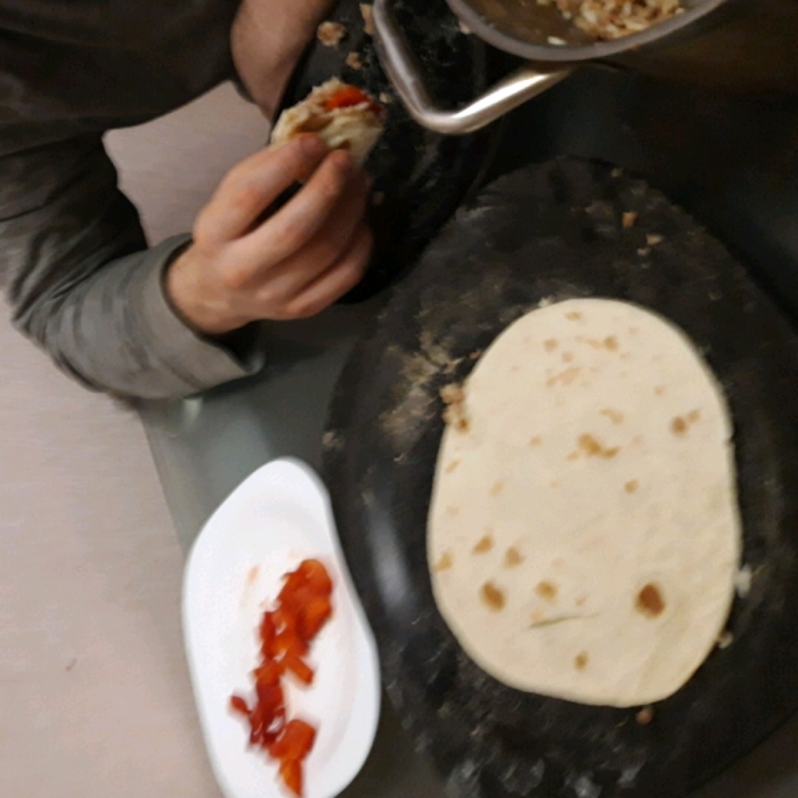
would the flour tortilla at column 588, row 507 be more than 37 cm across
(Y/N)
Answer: N
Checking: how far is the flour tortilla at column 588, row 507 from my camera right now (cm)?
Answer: about 67.0 cm
